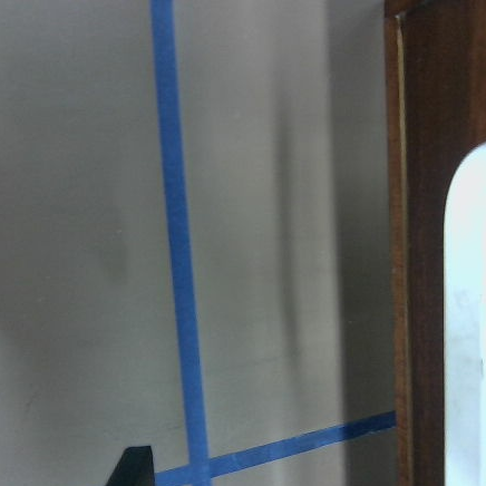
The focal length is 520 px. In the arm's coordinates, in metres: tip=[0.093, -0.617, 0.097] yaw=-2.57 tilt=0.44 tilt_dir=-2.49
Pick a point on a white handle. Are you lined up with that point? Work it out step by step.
White handle: pixel (475, 336)
Where the gripper would land: (205, 374)
Gap right in the picture ≈ 0.026 m
Gap up in the picture ≈ 0.042 m
Picture right, in the arm's axes = (cos(yaw), sin(yaw)) = (cos(-2.57), sin(-2.57)) = (-0.841, -0.541)
Picture up, in the arm's axes = (-sin(yaw), cos(yaw)) = (0.541, -0.841)
Move = gap right * picture right + gap up * picture up = 0.026 * (-0.841, -0.541) + 0.042 * (0.541, -0.841) = (0.001, -0.049) m
Target = tip + move = (0.093, -0.617) + (0.001, -0.049) = (0.094, -0.666) m
Length of the move = sqrt(0.001^2 + (-0.049)^2) = 0.049 m
Lined up (within 0.02 m)? 0.049 >= 0.02, so no
